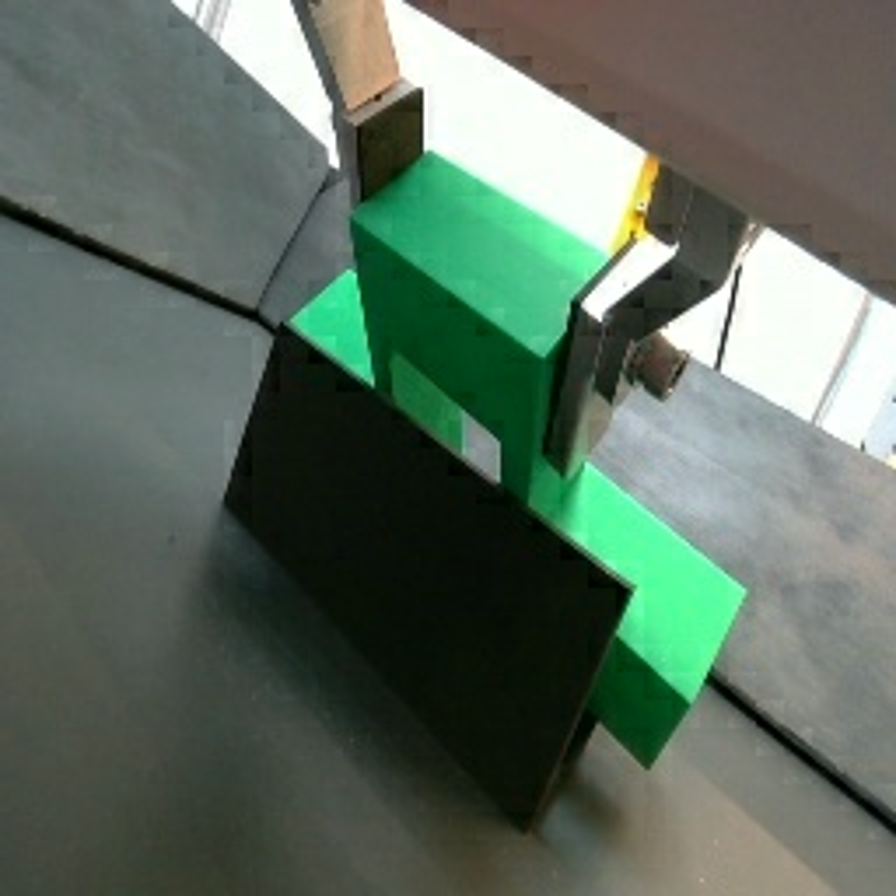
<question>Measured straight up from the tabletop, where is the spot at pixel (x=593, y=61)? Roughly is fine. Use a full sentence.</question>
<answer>The spot at pixel (x=593, y=61) is 10 cm above the tabletop.</answer>
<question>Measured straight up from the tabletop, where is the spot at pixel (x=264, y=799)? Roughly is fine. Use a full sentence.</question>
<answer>Measured up from the tabletop, the spot at pixel (x=264, y=799) is at 0 cm.</answer>
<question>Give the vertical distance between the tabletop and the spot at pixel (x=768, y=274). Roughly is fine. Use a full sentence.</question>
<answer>Relative to the tabletop, the height of the spot at pixel (x=768, y=274) is 24 cm.</answer>
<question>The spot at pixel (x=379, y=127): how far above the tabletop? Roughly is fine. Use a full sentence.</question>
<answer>The spot at pixel (x=379, y=127) is 9 cm above the tabletop.</answer>
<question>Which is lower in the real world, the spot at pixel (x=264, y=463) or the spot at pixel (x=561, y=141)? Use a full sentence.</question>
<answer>The one that's lower is the spot at pixel (x=264, y=463).</answer>
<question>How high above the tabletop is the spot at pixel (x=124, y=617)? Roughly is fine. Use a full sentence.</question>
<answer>The spot at pixel (x=124, y=617) is 0 cm above the tabletop.</answer>
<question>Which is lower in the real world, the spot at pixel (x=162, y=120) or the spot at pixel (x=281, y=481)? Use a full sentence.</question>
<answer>Of the spot at pixel (x=162, y=120) and the spot at pixel (x=281, y=481), the spot at pixel (x=281, y=481) is lower.</answer>
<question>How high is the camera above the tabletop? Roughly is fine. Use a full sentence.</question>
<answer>The camera is 7 cm above the tabletop.</answer>
